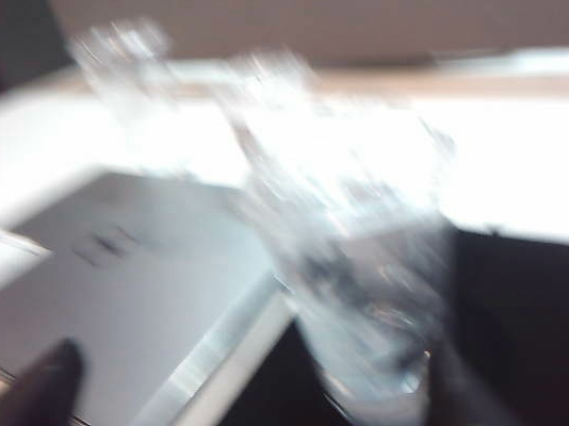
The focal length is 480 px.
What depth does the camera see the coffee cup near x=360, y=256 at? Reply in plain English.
The coffee cup near x=360, y=256 sits about 17.7 cm away.
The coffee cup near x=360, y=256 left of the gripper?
no
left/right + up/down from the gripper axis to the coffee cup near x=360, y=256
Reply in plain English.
Shift 2.9 cm right and 3.8 cm down.
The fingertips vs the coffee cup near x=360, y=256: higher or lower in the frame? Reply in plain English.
The fingertips are lower in the frame.
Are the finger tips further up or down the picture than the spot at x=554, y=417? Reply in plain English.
The finger tips are further up in the picture.
